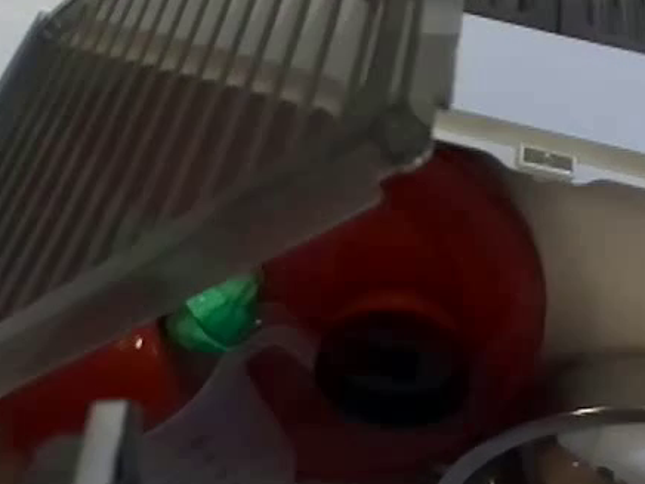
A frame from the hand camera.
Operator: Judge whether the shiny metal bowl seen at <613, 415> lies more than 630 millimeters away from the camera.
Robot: no
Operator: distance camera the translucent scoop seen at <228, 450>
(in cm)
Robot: About 51.9 centimeters.
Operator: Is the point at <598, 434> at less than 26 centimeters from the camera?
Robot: no
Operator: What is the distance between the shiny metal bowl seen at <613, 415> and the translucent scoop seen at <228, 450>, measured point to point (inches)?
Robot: approx 7.0 inches
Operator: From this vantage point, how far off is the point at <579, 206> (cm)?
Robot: Approximately 47.6 centimeters.
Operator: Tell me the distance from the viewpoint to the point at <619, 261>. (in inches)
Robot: The depth is 19.6 inches.
